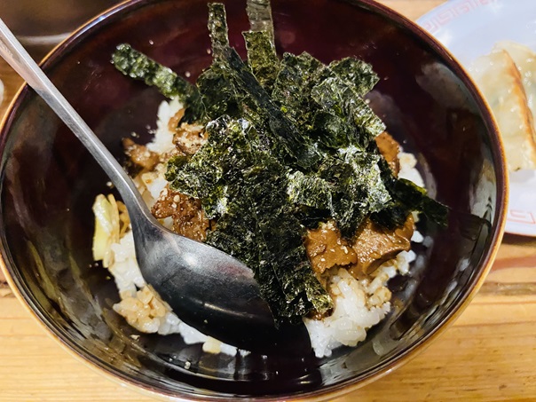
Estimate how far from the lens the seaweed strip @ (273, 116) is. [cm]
About 20.6 centimeters from the camera.
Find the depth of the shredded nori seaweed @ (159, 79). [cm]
Somewhere near 23.6 centimeters.
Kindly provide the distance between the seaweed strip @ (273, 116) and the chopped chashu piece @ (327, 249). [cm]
They're about 4.2 centimeters apart.
